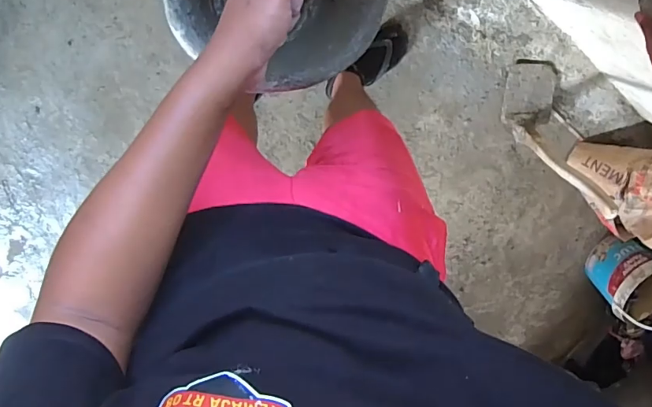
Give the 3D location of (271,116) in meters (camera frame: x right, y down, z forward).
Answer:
(-0.150, -0.230, 1.300)

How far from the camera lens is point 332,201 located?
0.555 meters

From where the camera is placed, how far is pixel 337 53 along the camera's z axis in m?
0.617

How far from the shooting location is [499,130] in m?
1.405

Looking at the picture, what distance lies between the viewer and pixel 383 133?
0.801 m

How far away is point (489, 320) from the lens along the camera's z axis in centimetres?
179.5

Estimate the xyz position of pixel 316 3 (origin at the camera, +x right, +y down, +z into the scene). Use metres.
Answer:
(-0.026, -0.326, 0.754)

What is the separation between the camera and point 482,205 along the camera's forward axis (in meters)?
1.540

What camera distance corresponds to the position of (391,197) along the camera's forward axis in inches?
24.31

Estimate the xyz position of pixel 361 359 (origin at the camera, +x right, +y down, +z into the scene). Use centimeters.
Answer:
(1.7, 8.9, 26.8)

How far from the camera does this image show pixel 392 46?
1.205 m

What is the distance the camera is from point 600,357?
1.877 meters
